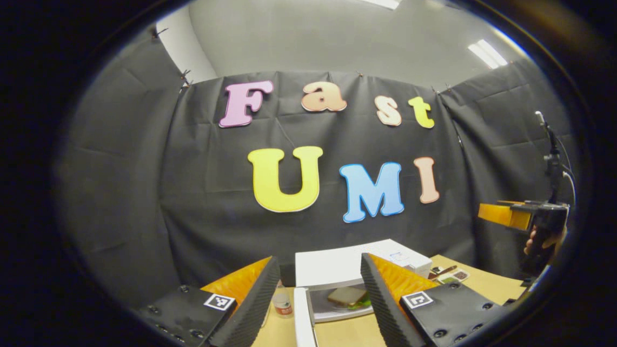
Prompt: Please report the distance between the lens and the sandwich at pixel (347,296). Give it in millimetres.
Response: 500 millimeters

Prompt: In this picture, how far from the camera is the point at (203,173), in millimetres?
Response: 737 millimeters

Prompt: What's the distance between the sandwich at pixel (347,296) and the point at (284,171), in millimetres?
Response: 690 millimeters

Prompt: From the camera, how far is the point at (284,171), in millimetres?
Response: 815 millimeters

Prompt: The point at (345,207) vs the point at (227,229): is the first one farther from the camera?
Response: Yes

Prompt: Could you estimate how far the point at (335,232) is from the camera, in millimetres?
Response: 771 millimeters

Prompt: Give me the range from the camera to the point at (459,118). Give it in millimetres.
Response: 905 millimeters

